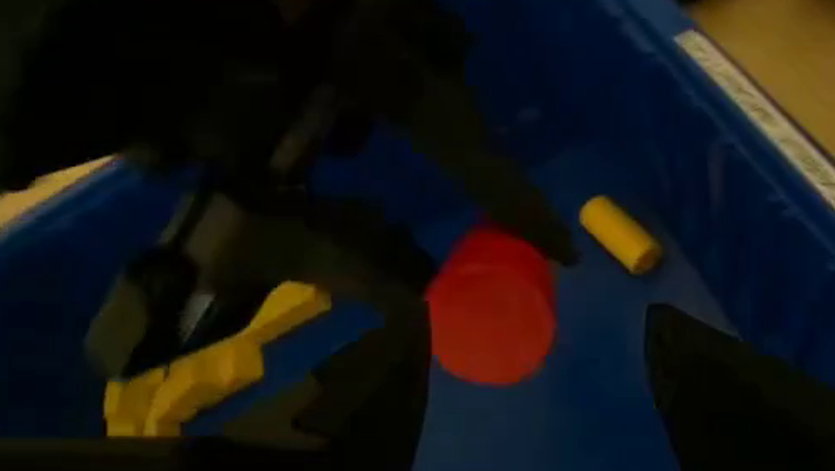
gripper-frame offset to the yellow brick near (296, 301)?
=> 18.3 centimetres left; 16.1 centimetres down; 32.2 centimetres forward
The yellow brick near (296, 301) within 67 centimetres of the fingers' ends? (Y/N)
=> Y
